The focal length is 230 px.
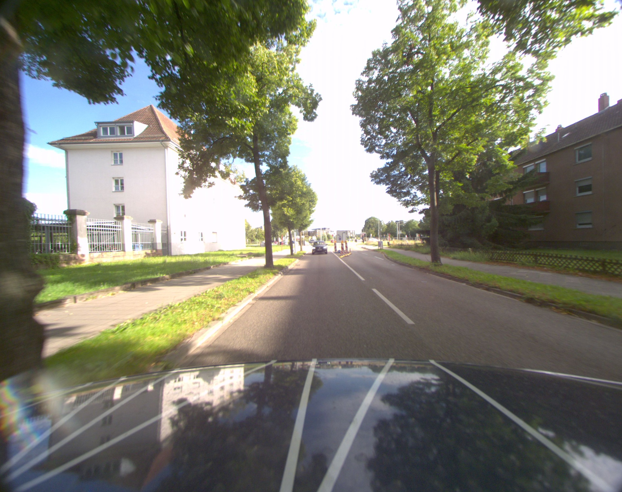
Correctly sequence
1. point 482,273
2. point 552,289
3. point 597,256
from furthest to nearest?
point 597,256 → point 482,273 → point 552,289

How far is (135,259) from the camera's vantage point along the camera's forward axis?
1886 cm

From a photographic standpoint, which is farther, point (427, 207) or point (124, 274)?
point (427, 207)

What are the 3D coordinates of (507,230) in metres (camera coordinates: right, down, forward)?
(18.20, -1.43, 20.82)

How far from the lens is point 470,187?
19.3m

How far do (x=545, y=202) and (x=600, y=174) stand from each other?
8.51 m

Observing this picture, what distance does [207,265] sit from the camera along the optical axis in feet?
45.8

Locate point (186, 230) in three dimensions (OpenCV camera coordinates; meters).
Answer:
(-14.26, -1.77, 26.46)

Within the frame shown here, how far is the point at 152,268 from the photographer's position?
43.7ft

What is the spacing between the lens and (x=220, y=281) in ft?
31.0

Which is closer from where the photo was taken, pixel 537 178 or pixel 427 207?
pixel 427 207

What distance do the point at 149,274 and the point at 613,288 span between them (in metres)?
17.4

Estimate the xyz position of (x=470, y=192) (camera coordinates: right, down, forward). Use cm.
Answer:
(1392, -469, 1968)

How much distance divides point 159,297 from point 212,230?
27363 mm

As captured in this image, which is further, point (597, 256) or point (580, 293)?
point (597, 256)

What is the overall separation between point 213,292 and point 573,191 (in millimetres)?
29315

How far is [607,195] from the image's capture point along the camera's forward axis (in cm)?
1708

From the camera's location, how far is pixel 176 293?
7559mm

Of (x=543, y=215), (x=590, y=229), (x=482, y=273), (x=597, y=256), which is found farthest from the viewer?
(x=543, y=215)

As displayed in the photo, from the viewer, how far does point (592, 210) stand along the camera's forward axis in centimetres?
1807

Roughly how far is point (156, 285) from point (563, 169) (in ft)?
105

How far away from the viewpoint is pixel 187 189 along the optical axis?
1051 centimetres

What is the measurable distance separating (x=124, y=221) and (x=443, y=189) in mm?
22269
